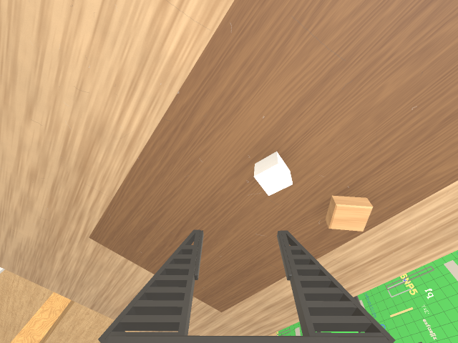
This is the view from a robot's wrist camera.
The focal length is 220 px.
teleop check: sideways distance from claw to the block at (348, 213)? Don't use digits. Right: five inches
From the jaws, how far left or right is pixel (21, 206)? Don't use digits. Left: thirteen inches
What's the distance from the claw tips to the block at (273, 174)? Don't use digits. Four inches
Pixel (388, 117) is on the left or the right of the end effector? Right
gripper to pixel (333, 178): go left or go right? Right
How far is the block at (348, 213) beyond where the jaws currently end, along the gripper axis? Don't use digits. Three inches
